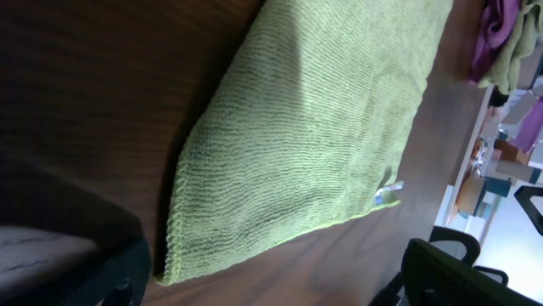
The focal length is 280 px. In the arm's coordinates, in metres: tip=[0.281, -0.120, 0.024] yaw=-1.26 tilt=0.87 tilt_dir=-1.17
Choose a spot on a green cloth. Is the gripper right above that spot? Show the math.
Green cloth: at (289, 160)
Going straight down, the gripper lands at: (220, 220)
Gap right in the image ≈ 0.054 m
Gap up in the image ≈ 0.007 m
Image right, in the arm's axes = (cos(yaw), sin(yaw)) = (cos(-1.26), sin(-1.26)) = (0.306, -0.952)
Image up, in the arm's axes = (-sin(yaw), cos(yaw)) = (0.952, 0.306)
Move = gap right × image right + gap up × image up = 0.054 × (0.306, -0.952) + 0.007 × (0.952, 0.306) = (0.023, -0.049) m
New position = tip + move = (0.281, -0.120) + (0.023, -0.049) = (0.304, -0.169) m
Distance to move = √(0.023² + (-0.049)²) = 0.054 m
Lined up (within 0.02 m)? 0.054 ≥ 0.02, so no
